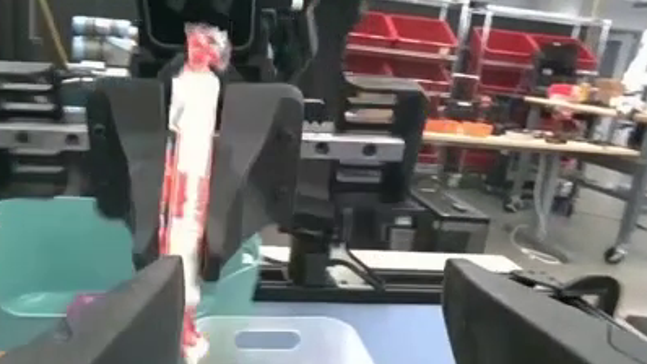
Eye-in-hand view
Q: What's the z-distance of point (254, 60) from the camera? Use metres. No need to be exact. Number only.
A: 0.22
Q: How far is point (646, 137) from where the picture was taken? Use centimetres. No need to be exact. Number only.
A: 337
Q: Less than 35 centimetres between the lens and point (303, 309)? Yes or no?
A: no
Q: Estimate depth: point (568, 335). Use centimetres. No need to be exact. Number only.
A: 8
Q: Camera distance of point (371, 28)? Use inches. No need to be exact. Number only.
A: 170
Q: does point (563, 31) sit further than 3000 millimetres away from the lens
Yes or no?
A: yes
